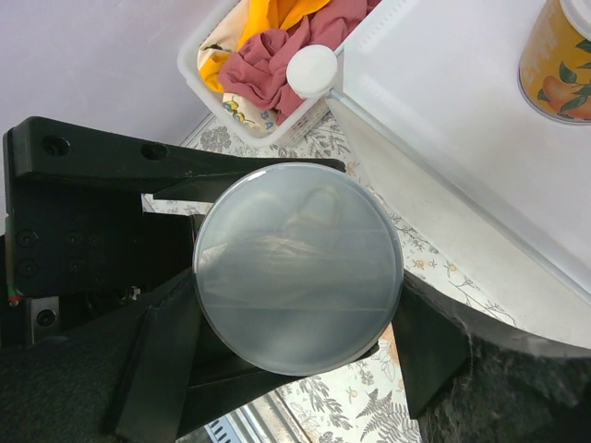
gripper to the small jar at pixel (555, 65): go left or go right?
right
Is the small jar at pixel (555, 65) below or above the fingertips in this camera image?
above
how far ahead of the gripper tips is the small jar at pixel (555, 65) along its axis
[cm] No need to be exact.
8
